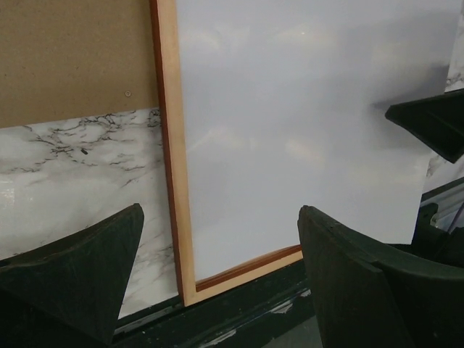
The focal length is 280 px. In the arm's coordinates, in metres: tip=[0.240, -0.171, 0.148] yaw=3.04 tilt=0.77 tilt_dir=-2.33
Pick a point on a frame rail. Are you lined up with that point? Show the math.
Frame rail: pixel (171, 144)
Spot straight below the gripper: (152, 161)
Offset right in the picture ~ 0.011 m
Offset up in the picture ~ 0.018 m
Picture right, in the arm's axes = (cos(yaw), sin(yaw)) = (cos(3.04), sin(3.04)) = (-0.995, 0.101)
Picture up, in the arm's axes = (-sin(yaw), cos(yaw)) = (-0.101, -0.995)
Move = offset right * picture right + offset up * picture up = 0.011 * (-0.995, 0.101) + 0.018 * (-0.101, -0.995) = (-0.013, -0.017) m
New position = tip + move = (0.240, -0.171) + (-0.013, -0.017) = (0.227, -0.188) m
Distance to move = sqrt((-0.013)**2 + (-0.017)**2) = 0.021 m
Lined up (within 0.02 m)? 0.021 >= 0.02, so no
